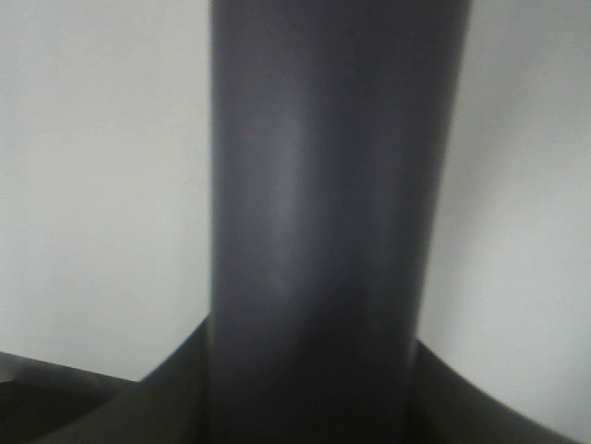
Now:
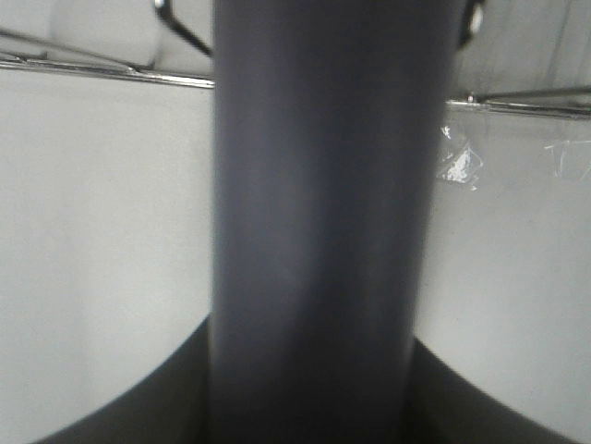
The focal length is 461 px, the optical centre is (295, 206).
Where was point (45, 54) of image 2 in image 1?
out of view
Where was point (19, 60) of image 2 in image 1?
out of view
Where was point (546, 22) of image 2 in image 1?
out of view
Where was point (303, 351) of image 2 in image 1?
moved
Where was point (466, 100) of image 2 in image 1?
out of view
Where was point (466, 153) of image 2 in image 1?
out of view
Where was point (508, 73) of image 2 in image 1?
out of view
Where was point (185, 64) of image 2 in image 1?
out of view
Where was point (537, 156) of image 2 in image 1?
out of view
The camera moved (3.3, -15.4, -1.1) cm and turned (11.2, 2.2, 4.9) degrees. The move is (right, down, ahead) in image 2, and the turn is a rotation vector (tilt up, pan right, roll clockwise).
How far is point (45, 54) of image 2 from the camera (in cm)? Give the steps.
Match in image 1: out of view, so can't triangulate
Depth ≈ 16.3 cm
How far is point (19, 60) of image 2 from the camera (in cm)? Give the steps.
Match in image 1: out of view, so can't triangulate
Depth ≈ 16.3 cm
